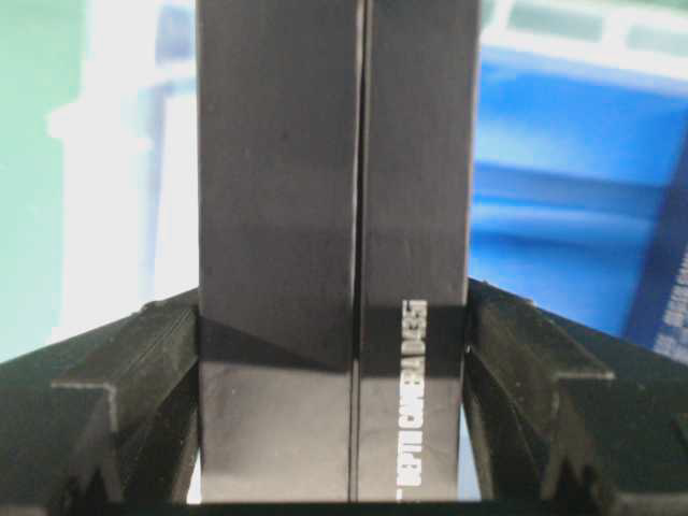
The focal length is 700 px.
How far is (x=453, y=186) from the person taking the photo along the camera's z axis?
125mm

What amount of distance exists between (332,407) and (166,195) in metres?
0.15

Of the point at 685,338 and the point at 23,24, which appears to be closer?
the point at 685,338

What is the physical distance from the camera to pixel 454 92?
0.12 meters

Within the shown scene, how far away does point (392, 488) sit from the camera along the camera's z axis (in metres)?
0.13

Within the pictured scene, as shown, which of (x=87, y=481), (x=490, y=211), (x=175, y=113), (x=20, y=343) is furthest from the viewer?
(x=20, y=343)

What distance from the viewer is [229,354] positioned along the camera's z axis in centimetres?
12.7

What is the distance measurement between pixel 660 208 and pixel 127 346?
0.929 ft

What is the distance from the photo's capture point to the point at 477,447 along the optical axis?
13.0cm

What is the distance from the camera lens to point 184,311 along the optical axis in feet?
0.41

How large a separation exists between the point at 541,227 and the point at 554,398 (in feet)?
0.84

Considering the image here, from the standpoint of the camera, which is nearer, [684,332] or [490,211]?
[684,332]

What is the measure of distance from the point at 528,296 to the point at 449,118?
24.4cm

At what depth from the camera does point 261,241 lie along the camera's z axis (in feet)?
0.41

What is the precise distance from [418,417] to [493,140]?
0.720 ft

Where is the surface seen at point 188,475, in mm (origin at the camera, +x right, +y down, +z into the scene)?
(-29, 39, 132)

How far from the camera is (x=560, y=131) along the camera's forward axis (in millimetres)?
319

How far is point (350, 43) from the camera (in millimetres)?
120

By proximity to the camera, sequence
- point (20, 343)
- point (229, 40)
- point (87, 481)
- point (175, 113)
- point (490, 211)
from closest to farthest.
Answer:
point (87, 481), point (229, 40), point (175, 113), point (490, 211), point (20, 343)

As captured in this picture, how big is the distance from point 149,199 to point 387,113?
14.6 centimetres

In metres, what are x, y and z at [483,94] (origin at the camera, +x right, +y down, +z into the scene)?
(0.065, -0.079, 0.316)

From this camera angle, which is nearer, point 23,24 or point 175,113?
point 175,113

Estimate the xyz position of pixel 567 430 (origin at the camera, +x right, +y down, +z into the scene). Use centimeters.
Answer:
(2.9, 2.0, 8.8)
